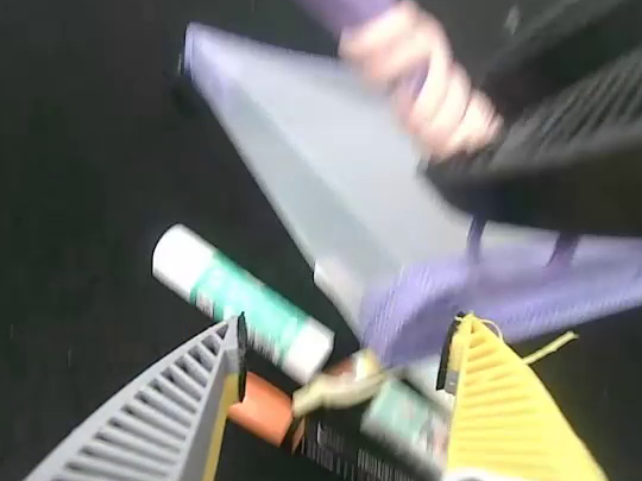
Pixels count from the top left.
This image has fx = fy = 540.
The distance between the camera and the spot at pixel (61, 118) comes out to 0.273 metres.
In camera coordinates, the spot at pixel (211, 160) has a depth of 0.277 metres.
Measured in 3D, the distance from the spot at pixel (83, 334) to the spot at pixel (61, 118) is 0.124 metres.
As for the spot at pixel (58, 200) and the spot at pixel (14, 443), the farther away is the spot at pixel (58, 200).
